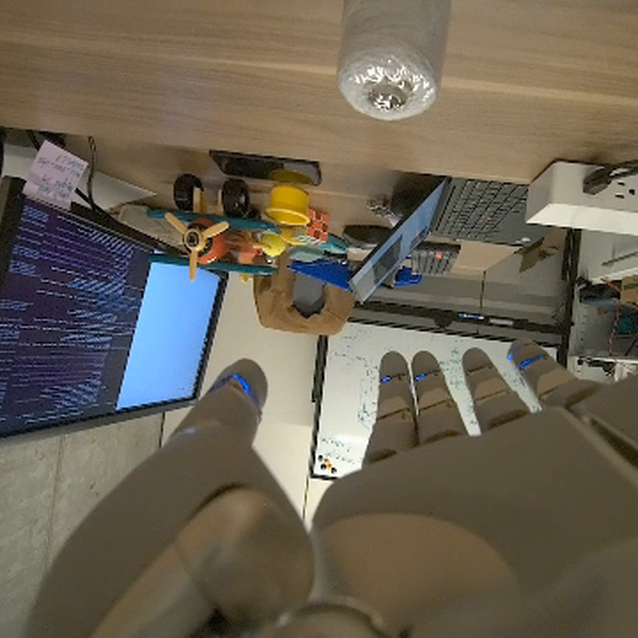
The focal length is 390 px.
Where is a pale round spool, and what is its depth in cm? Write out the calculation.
Location: (389, 52)
Edges: (340, 53), (441, 62)
Span in pixels = sqrt((441 - 340)^2 + (62 - 53)^2) = 101 px
Physical span ≈ 4.4 cm
Depth = focal length * physical span / span in pixels = 390 * 4.4 / 101 = 17.0 cm
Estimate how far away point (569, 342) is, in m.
1.980
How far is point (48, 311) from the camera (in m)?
0.627
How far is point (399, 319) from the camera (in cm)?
206.2
